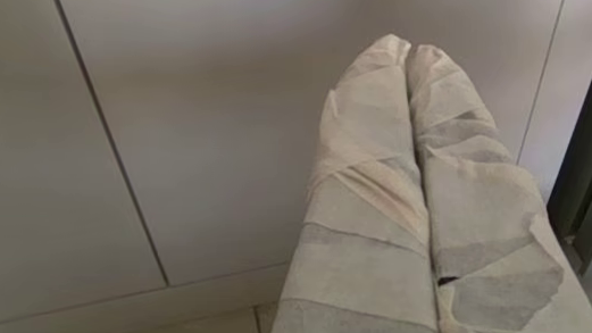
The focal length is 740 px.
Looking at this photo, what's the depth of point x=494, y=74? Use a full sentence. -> The camera is separated from point x=494, y=74 by 0.757 meters.
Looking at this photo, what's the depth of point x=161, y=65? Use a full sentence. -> The camera is separated from point x=161, y=65 by 0.645 meters.
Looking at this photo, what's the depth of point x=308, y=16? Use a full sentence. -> The camera is separated from point x=308, y=16 by 0.638 meters.
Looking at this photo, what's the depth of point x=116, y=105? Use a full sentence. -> The camera is separated from point x=116, y=105 by 0.672 meters.
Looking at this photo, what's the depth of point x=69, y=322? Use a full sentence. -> The camera is separated from point x=69, y=322 by 0.971 meters.
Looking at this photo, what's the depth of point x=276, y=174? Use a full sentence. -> The camera is separated from point x=276, y=174 by 0.813 meters.
